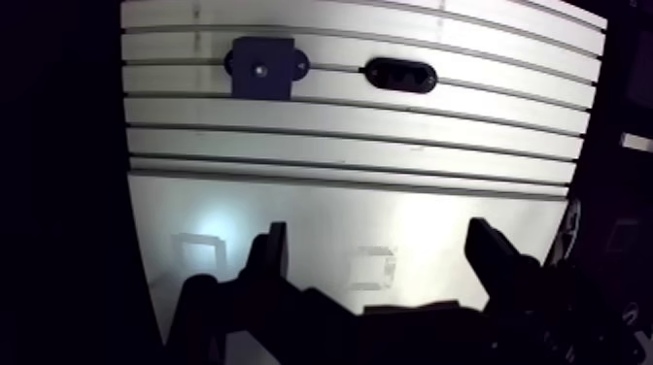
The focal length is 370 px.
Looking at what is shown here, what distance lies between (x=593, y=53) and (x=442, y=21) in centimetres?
30.9

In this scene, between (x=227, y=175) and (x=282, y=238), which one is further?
(x=227, y=175)

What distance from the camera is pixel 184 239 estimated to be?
611 millimetres

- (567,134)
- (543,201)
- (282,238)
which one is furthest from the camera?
(543,201)

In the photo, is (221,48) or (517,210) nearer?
(221,48)

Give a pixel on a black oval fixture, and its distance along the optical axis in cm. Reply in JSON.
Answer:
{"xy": [398, 76], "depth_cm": 49.2}

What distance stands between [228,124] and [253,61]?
0.132 m

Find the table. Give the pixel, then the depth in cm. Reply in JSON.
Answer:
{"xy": [340, 146], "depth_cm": 55.7}

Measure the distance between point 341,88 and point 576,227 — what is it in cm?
54.1

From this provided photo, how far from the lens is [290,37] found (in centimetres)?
48.7

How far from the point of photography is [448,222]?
607 millimetres

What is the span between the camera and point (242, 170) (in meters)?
0.571

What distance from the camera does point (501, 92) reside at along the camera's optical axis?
524 millimetres

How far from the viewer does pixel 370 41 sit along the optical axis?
19.29 inches

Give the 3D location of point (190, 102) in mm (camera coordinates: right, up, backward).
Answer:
(-180, 125, -524)

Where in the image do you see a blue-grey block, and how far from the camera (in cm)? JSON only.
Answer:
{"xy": [259, 69], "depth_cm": 43.6}

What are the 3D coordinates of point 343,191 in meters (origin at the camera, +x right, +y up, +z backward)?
(0.048, -0.008, -0.580)

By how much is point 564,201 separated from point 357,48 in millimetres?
483

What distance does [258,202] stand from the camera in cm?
58.4

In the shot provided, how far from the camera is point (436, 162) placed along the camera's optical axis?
0.571m
